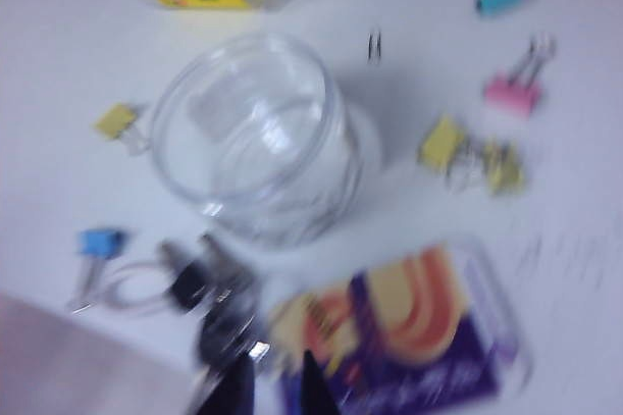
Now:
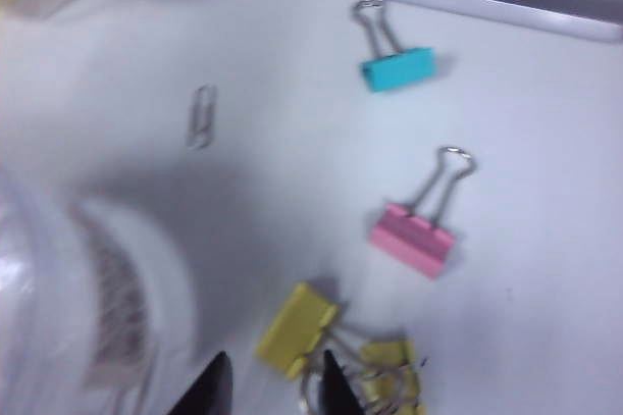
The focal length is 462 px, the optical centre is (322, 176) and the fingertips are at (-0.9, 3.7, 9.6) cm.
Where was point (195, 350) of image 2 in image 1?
[381, 164]
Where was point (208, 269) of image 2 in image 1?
[385, 123]
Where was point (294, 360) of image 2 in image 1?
[442, 157]
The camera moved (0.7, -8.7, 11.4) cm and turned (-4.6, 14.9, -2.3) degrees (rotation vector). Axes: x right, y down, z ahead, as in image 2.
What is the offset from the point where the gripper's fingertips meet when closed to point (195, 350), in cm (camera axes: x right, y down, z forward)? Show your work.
In image 1: (381, 164)
Lens distortion: small
Corrected for the turn = (381, 164) rotated by (4.6, -14.9, 2.3) degrees = (261, 126)
Parallax in y = 126 - 350 = -224 px
Pixels from centre = 126 - 176 = -50 px
Depth = (focal length × move down - pixels from centre × move ahead) / parallax = (462 × (-8.7) - (-50) × 11.4) / (-224) = (-4019.4 - (-570)) / (-224) = -3449.4 / (-224) = 15.4 cm
Right of the camera = (x - centre x) × depth / focal length = (195 - 322) × 15.4 / 462 = -4.2 cm
Down from the camera = (y - centre y) × depth / focal length = (350 - 176) × 15.4 / 462 = 5.8 cm
From the fingertips = (right, down, depth) - fingertips = (-4.2, 5.8, 15.4) - (-0.9, 3.7, 9.6) = (-3.3, 2.1, 5.8) cm
If I closed now, would that point be between the fingertips? no
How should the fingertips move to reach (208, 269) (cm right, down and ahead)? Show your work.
In image 1: (385, 123)
Lens distortion: small
Corrected for the turn = (385, 123) rotated by (4.6, -14.9, 2.3) degrees = (267, 85)
Parallax in y = 85 - 269 = -184 px
Pixels from centre = 85 - 176 = -91 px
Depth = (focal length × move down - pixels from centre × move ahead) / parallax = (462 × (-8.7) - (-91) × 11.4) / (-184) = (-4019.4 - (-1037.4)) / (-184) = -2982 / (-184) = 16.2 cm
Right of the camera = (x - centre x) × depth / focal length = (208 - 322) × 16.2 / 462 = -4.0 cm
Down from the camera = (y - centre y) × depth / focal length = (269 - 176) × 16.2 / 462 = 3.3 cm
From the fingertips = (right, down, depth) - fingertips = (-4.0, 3.3, 16.2) - (-0.9, 3.7, 9.6) = (-3.1, -0.4, 6.6) cm
If I closed now, would that point be between the fingertips? no
